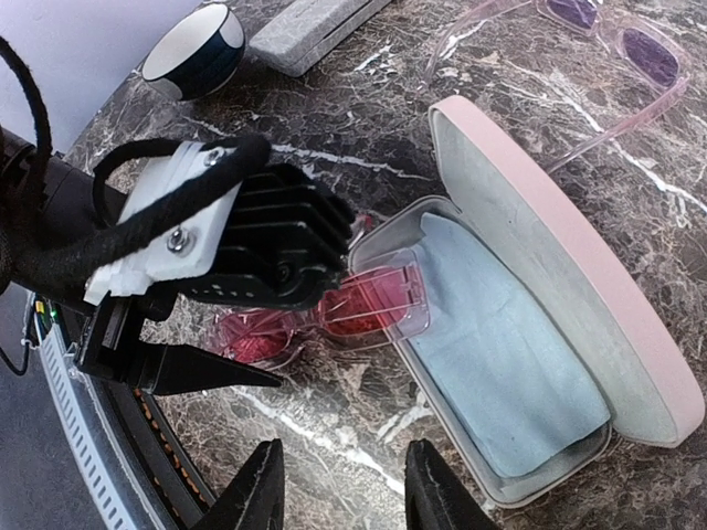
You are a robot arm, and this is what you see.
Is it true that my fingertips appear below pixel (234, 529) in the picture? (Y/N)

N.

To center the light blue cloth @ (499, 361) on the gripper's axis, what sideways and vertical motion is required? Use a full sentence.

The alignment correction needed for the light blue cloth @ (499, 361) in the gripper's frame is 0.076 m to the right and 0.029 m down.

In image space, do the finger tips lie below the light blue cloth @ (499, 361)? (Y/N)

Y.

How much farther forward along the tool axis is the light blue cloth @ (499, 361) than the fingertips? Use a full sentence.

Projected onto the approach axis, the distance from the fingertips to the light blue cloth @ (499, 361) comes to 0.073 m.

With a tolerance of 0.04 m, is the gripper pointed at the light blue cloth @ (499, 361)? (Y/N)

N

